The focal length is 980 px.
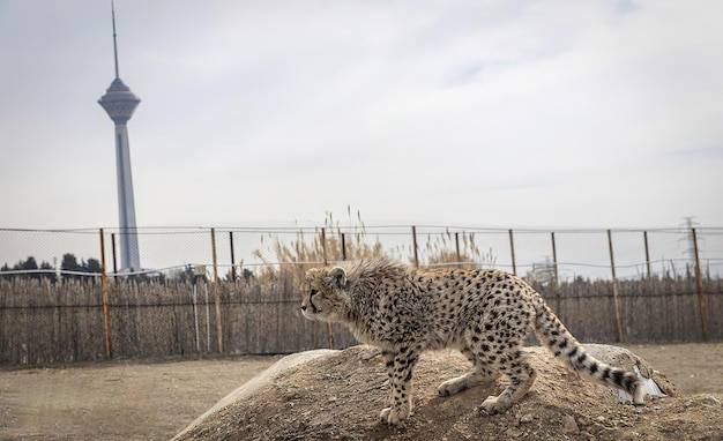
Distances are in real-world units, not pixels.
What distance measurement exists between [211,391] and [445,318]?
18.2ft

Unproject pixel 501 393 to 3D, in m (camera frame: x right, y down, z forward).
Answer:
(0.74, 0.92, 5.22)

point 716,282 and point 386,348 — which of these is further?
point 716,282

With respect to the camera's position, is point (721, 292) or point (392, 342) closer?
point (392, 342)

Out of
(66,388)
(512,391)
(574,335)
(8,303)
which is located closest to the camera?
(512,391)

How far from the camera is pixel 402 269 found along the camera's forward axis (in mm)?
5883

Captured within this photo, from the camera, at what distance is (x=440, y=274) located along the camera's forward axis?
5.67 metres

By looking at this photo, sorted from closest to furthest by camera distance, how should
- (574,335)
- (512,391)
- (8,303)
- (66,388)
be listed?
(512,391), (66,388), (8,303), (574,335)

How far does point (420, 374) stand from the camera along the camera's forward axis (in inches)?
234

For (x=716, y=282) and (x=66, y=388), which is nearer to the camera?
(x=66, y=388)

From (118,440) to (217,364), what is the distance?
487cm

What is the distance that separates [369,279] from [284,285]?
30.4 ft

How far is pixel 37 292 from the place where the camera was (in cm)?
1335

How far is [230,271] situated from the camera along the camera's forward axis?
14.8 m

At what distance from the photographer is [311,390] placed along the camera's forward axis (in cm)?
599

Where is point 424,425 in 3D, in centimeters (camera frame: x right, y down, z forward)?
(33, 109, 521)

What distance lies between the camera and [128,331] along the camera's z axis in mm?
13781

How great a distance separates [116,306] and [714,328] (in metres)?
11.0

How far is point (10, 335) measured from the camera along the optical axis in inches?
518

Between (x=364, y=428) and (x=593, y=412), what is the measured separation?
1.21 m

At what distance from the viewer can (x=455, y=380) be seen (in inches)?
214

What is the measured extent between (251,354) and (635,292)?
7.55 metres

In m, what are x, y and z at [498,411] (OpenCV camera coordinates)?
(0.71, 0.99, 5.08)
